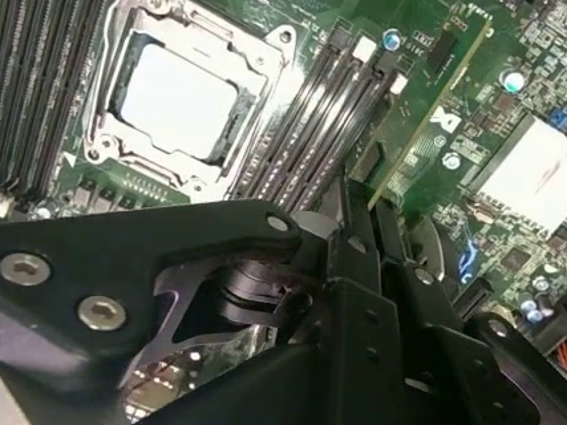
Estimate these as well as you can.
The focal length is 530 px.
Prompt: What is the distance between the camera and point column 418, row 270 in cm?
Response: Roughly 12.8 cm

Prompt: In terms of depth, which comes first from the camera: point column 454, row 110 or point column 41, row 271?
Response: Point column 41, row 271

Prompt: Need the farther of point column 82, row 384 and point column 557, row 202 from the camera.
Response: Point column 557, row 202

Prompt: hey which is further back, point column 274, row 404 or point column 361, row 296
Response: Point column 361, row 296

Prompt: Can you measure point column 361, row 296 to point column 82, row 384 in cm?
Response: Roughly 5.0 cm

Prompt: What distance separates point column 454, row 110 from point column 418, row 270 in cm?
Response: Roughly 12.6 cm

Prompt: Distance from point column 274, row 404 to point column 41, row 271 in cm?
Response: Roughly 3.7 cm

